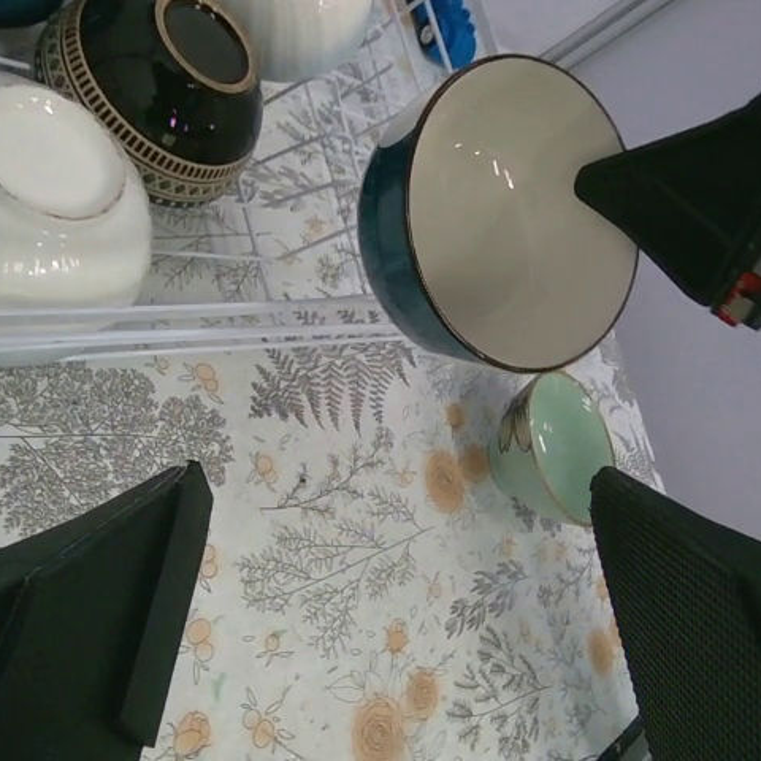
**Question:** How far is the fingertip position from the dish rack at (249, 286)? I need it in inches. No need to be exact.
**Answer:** 11 in.

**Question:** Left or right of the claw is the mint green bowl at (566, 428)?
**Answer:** Right.

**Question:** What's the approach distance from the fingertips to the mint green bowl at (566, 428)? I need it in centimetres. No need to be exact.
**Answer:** 24 cm.

